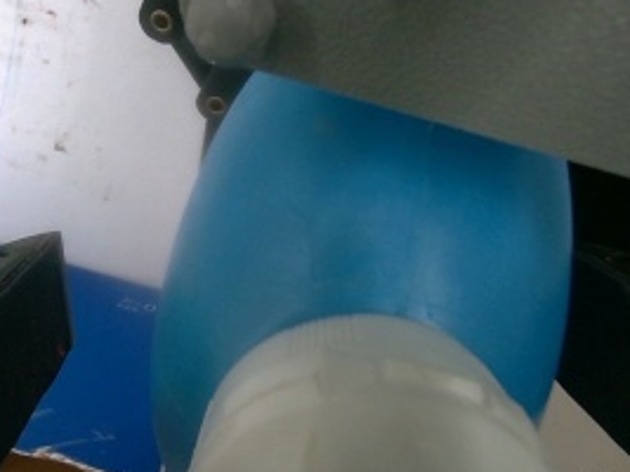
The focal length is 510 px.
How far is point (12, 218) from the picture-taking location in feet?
1.04

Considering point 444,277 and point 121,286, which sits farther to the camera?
point 121,286

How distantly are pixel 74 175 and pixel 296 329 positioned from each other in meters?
0.29

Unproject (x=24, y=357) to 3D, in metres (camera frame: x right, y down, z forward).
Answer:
(-0.047, 0.020, 0.078)

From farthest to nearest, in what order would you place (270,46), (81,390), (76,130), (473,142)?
(76,130) → (81,390) → (473,142) → (270,46)

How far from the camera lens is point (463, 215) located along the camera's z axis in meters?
0.07

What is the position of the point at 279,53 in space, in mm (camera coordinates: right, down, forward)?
(-4, -19, 53)

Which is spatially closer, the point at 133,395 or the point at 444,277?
the point at 444,277

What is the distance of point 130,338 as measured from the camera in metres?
0.28

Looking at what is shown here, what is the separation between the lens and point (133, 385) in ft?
0.79

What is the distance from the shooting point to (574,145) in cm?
5.8

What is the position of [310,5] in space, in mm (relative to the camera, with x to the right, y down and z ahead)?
(-1, -22, 49)

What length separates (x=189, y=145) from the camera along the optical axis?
1.032 ft

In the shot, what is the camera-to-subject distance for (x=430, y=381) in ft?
0.19

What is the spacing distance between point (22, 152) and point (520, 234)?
0.32 metres

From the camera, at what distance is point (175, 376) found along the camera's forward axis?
0.258 feet

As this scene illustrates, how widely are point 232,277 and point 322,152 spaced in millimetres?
22

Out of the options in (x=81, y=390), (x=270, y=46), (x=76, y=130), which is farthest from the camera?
(x=76, y=130)

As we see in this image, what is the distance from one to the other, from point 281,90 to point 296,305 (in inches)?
1.28

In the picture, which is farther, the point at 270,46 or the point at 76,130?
the point at 76,130

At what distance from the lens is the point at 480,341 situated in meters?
0.07

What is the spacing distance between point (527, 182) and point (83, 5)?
293mm

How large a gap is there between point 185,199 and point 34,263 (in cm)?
24.9
